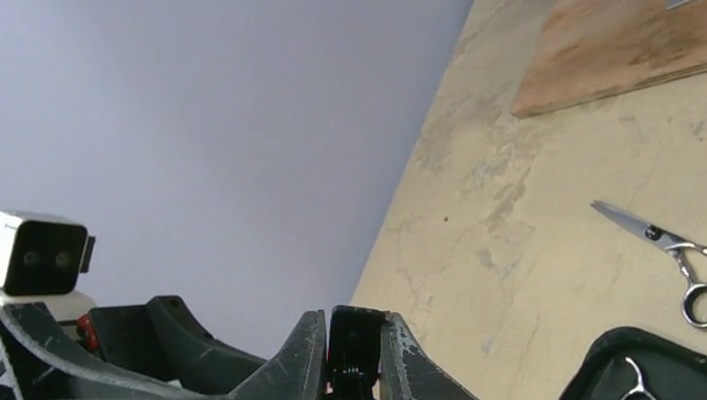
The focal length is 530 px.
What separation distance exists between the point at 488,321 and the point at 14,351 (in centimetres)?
36.2

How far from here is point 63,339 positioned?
23.7 cm

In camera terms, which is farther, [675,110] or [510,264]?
[510,264]

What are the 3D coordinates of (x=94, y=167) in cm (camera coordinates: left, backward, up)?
(33.5, -69.2, 4.1)

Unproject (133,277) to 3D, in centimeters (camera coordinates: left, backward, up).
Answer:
(29.2, -70.2, -10.4)

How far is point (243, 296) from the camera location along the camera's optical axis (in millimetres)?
749

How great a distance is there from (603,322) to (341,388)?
0.291m

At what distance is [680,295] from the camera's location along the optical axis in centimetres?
31.2

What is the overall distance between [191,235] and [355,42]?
0.377 metres

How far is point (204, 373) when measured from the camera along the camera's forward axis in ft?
0.939

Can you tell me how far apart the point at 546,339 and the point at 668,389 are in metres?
0.115

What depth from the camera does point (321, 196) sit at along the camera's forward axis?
79.2cm

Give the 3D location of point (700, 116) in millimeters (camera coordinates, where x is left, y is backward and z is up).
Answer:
(-238, -359, 57)

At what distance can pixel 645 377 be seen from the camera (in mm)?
296

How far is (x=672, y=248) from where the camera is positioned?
1.081ft

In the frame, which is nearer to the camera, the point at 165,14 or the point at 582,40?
the point at 582,40

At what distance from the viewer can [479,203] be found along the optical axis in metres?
0.567

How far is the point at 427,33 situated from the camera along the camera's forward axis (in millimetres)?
861

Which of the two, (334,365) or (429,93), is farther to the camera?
(429,93)

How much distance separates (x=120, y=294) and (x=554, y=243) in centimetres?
54.8

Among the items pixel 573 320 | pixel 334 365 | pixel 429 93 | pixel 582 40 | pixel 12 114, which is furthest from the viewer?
pixel 429 93

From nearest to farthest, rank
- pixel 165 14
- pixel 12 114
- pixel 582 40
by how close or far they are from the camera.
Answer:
pixel 582 40 < pixel 12 114 < pixel 165 14

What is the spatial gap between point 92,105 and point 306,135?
28.5 centimetres
